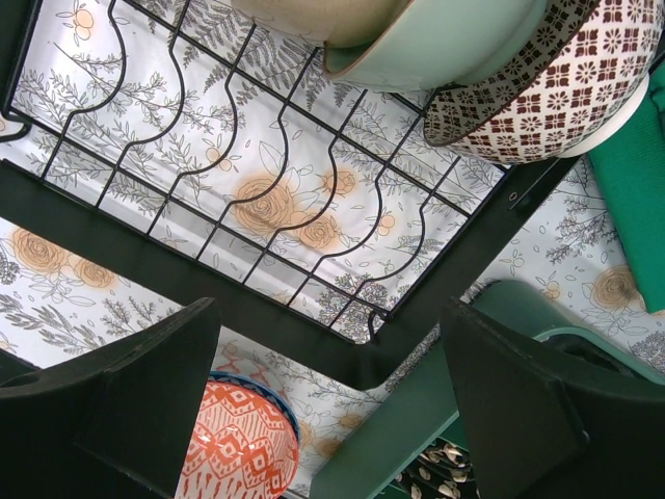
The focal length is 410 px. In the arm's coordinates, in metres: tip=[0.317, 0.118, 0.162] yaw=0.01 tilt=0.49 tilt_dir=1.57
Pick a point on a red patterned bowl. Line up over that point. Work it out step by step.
Red patterned bowl: at (243, 444)
Going straight down, the gripper lands at: (330, 202)
Gap right in the picture ≈ -0.072 m
Gap up in the picture ≈ -0.196 m
Picture right, in the arm's axes = (cos(yaw), sin(yaw)) = (cos(0.01), sin(0.01)) = (1.000, 0.010)
Picture up, in the arm's axes = (-sin(yaw), cos(yaw)) = (-0.010, 1.000)
Move = gap right · picture right + gap up · picture up = -0.072 · (1.000, 0.010) + (-0.196) · (-0.010, 1.000) = (-0.070, -0.197) m
New position = tip + move = (0.317, 0.118) + (-0.070, -0.197) = (0.247, -0.079) m
Distance to move = √((-0.070)² + (-0.197)²) = 0.209 m
Lined up before moving (within 0.02 m)? 0.209 ≥ 0.02, so no
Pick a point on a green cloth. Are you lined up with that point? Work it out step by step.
Green cloth: at (629, 161)
Going straight down, the gripper lands at: (330, 202)
Gap right in the picture ≈ 0.182 m
Gap up in the picture ≈ 0.033 m
Picture right, in the arm's axes = (cos(yaw), sin(yaw)) = (cos(0.01), sin(0.01)) = (1.000, 0.010)
Picture up, in the arm's axes = (-sin(yaw), cos(yaw)) = (-0.010, 1.000)
Move = gap right · picture right + gap up · picture up = 0.182 · (1.000, 0.010) + 0.033 · (-0.010, 1.000) = (0.182, 0.035) m
New position = tip + move = (0.317, 0.118) + (0.182, 0.035) = (0.499, 0.153) m
Distance to move = √(0.182² + 0.035²) = 0.185 m
Lined up (within 0.02 m)? 0.185 ≥ 0.02, so no
